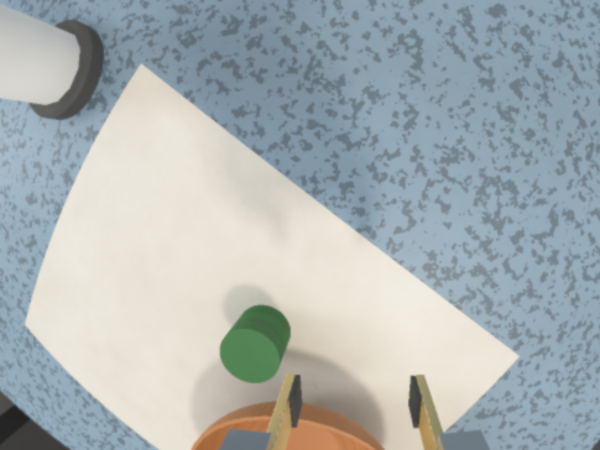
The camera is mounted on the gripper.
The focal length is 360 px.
in-plane offset from the gripper's centerline to the spot at pixel 307,260: 1.4 inches left; 1.2 inches up
the spot at pixel 457,263 range from camera: 10.2 inches
wrist-cam TCP alignment to the spot at pixel 457,263: 2.9 inches right; 1.1 inches up
left or right from the jaws to the cylinder: left
fingertip distance (the spot at pixel 391,437): 7.2 inches
approach-axis distance from fingertips to the cylinder: 2.9 inches
